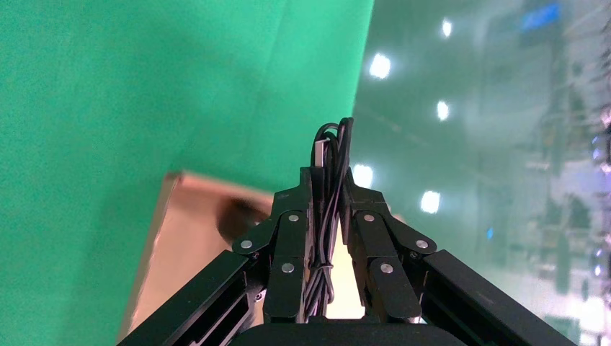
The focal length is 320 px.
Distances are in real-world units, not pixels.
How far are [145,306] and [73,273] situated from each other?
6.1 centimetres

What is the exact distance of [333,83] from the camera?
1.352ft

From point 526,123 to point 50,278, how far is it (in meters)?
2.327

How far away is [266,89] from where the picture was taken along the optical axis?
1.142 feet

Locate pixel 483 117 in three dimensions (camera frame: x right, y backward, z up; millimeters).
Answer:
(929, -1653, 314)

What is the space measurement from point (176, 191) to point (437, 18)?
5.138ft

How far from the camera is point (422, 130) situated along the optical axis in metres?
1.350

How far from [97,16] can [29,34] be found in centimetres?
4.9

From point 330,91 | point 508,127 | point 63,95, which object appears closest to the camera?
point 63,95

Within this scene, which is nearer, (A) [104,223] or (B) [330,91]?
(A) [104,223]

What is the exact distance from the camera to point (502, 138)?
1761mm

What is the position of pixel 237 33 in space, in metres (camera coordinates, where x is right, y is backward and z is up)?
(-0.073, -0.325, 0.149)

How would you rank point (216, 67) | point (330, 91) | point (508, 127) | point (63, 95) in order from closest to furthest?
point (63, 95), point (216, 67), point (330, 91), point (508, 127)

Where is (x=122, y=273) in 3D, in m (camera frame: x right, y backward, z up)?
(-0.155, -0.260, -0.081)

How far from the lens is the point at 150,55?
274 mm

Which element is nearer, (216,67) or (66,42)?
(66,42)

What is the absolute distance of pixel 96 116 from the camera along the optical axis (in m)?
0.251

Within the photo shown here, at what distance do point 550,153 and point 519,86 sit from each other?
550mm

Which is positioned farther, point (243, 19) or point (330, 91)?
point (330, 91)

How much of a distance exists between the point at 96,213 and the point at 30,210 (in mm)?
40

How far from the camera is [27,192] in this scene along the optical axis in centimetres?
22.4

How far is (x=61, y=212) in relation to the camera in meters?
0.236

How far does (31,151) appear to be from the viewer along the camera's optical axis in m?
0.226
